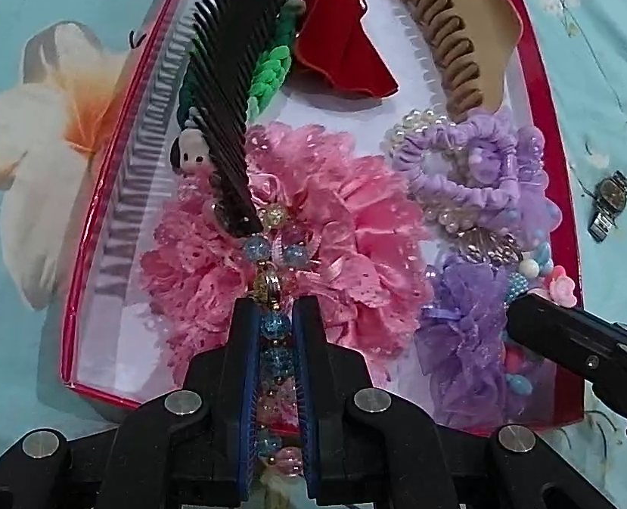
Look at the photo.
Query: between the spot at (374, 418) and the spot at (557, 243) which is further from camera
A: the spot at (374, 418) B: the spot at (557, 243)
Result: B
Query: Give me the depth of the spot at (16, 340).
A: 6.3 cm B: 3.3 cm C: 12.1 cm
Result: C
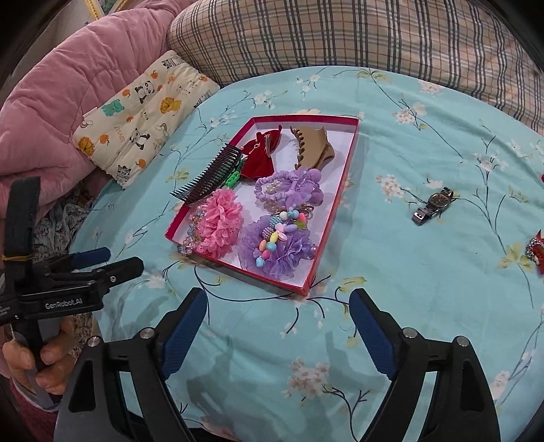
Query: between the spot at (212, 115) and the spot at (329, 112) which is further from camera
A: the spot at (212, 115) B: the spot at (329, 112)
Result: A
Query: Give me the depth of the spot at (221, 173).
A: 18.3 cm B: 47.8 cm C: 29.6 cm
Result: C
